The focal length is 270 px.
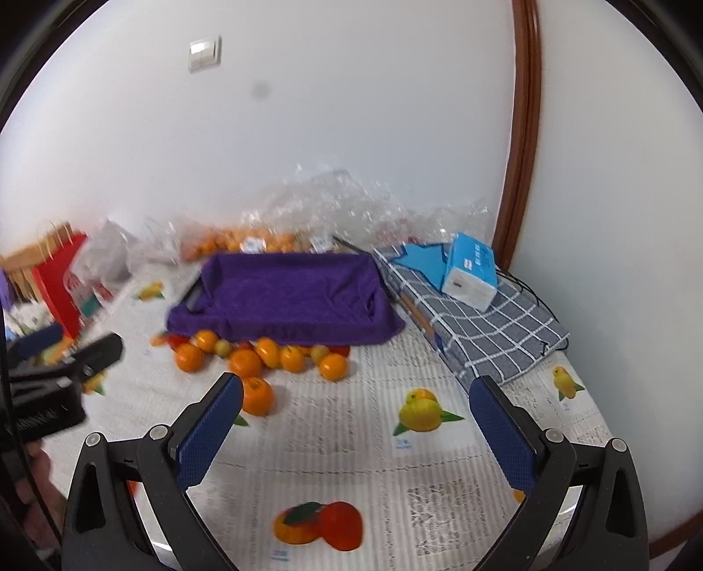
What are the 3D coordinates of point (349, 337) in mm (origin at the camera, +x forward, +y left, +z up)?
(367, 9, -52)

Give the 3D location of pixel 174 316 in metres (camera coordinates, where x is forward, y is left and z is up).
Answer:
(0.348, 0.280, -0.028)

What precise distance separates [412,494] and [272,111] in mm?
731

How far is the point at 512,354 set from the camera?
1.116ft

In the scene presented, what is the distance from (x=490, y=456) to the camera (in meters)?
0.23

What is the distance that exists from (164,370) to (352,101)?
0.64 meters

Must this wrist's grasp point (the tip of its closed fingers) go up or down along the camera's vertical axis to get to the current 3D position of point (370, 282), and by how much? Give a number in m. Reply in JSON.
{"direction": "up", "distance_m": 0.064}

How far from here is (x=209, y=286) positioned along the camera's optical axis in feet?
1.46

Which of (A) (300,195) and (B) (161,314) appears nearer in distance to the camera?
(B) (161,314)

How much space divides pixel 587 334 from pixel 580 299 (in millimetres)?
76

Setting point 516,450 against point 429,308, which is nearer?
point 516,450

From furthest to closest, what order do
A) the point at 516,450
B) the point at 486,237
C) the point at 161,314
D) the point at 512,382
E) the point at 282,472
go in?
the point at 486,237 > the point at 161,314 > the point at 512,382 > the point at 282,472 > the point at 516,450

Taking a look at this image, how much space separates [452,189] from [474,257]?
0.28 meters

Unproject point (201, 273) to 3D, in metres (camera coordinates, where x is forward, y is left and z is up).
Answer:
(0.450, 0.294, 0.048)

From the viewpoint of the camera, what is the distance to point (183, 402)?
0.27 metres

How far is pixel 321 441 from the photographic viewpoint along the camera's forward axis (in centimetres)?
25.5

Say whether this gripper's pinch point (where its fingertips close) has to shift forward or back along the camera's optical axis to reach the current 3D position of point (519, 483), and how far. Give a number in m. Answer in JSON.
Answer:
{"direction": "back", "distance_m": 0.069}

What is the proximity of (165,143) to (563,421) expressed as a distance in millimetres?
997

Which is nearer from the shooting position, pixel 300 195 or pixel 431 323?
pixel 431 323

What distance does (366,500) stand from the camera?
8.05 inches

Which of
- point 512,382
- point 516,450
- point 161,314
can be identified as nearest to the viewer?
point 516,450

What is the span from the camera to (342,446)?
0.25 m

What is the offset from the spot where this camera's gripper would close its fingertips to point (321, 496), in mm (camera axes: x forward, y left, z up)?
(76, 34, -151)

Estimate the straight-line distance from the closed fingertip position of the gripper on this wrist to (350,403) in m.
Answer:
0.19

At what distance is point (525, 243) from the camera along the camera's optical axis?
2.016ft

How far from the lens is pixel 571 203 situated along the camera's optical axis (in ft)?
1.41

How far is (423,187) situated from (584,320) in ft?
1.64
